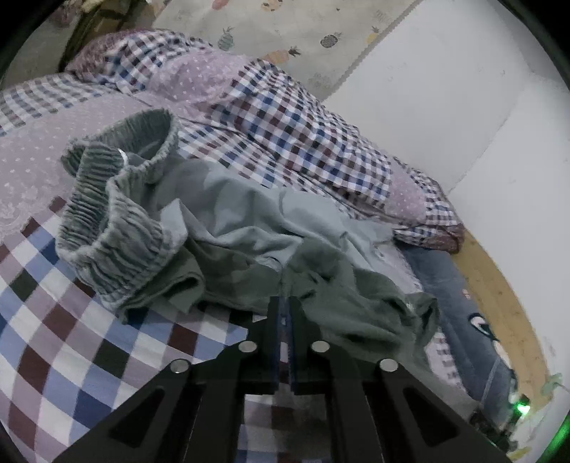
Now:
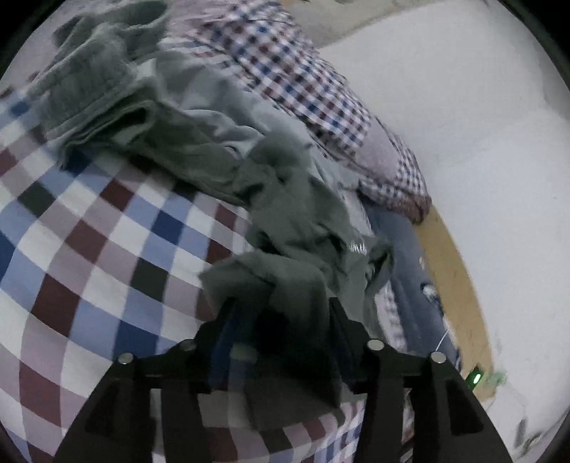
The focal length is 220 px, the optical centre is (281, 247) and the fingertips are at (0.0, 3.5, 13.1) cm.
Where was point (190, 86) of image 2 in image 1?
[219, 203]
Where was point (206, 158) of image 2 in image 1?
[253, 281]
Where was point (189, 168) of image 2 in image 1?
[240, 296]
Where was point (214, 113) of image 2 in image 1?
[249, 228]
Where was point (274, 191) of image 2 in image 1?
[323, 291]
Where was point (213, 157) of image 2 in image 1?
[259, 278]
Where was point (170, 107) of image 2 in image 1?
[207, 240]
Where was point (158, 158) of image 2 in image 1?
[211, 297]
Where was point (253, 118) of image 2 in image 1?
[286, 222]
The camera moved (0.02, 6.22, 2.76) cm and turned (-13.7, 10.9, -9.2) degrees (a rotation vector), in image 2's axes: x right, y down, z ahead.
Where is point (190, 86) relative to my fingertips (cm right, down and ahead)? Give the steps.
Match in image 1: (219, 203)
Lens distortion: too large to triangulate
Depth by eye ≈ 18.8 cm
Right of the camera ≈ -10.5 cm
Down from the camera ≈ -18.6 cm
Offset = (right, down, depth) - fingertips = (-10.5, -18.6, 18.8) - (0.0, 3.5, 13.1) = (-10.5, -22.1, 5.7) cm
Between the fingers? no
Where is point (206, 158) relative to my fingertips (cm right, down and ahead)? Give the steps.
Match in image 1: (253, 281)
Lens distortion: too large to triangulate
Depth by eye ≈ 19.6 cm
Right of the camera ≈ -7.4 cm
Down from the camera ≈ -8.8 cm
Offset = (right, down, depth) - fingertips = (-7.4, -8.8, 19.6) - (0.0, 3.5, 13.1) = (-7.4, -12.3, 6.5) cm
Between the fingers? no
